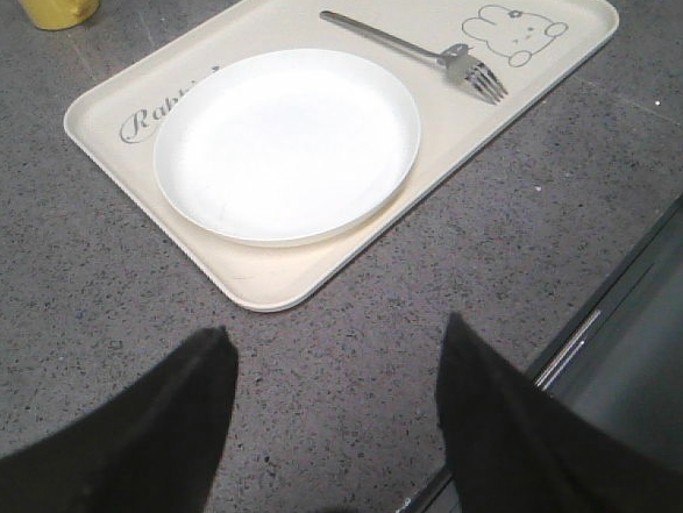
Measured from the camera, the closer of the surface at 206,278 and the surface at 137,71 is the surface at 206,278.
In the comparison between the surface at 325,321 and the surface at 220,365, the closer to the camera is the surface at 220,365.
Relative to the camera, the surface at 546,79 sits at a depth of 42 cm.
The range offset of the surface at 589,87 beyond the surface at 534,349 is 10 cm.
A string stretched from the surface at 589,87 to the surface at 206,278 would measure 30 cm.
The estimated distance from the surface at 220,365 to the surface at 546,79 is 38 cm.
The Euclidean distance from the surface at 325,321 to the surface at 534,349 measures 12 cm.
